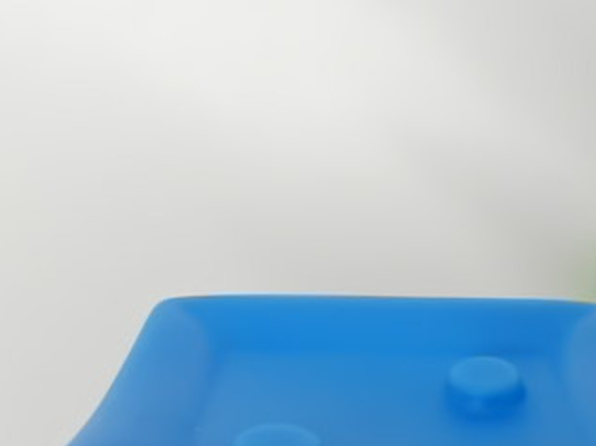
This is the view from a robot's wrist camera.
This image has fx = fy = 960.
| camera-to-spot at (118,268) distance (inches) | 10.6 |
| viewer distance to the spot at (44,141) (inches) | 10.4 |
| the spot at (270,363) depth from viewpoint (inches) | 3.9 |
